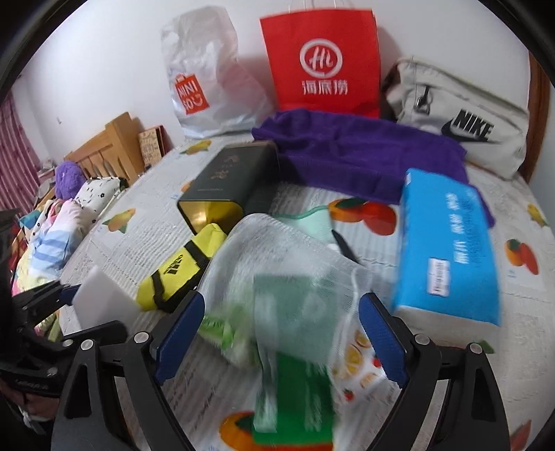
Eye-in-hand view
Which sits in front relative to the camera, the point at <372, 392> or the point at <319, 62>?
the point at <372, 392>
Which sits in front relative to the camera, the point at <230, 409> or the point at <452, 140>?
the point at <230, 409>
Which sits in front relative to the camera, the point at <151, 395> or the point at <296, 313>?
the point at <151, 395>
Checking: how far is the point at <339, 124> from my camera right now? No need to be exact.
around 0.37 m
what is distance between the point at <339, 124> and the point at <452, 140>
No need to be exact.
around 0.23 m
